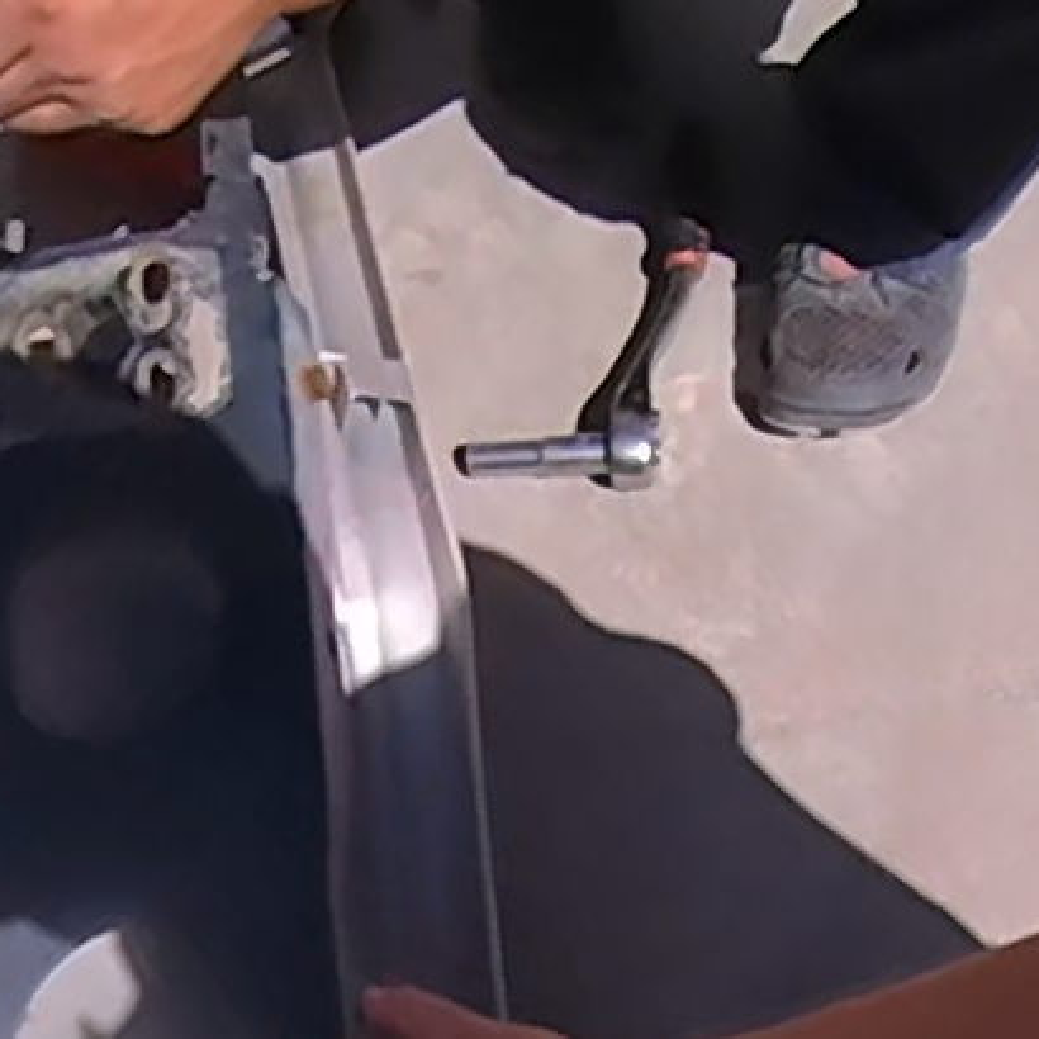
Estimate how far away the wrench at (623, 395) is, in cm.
86.8
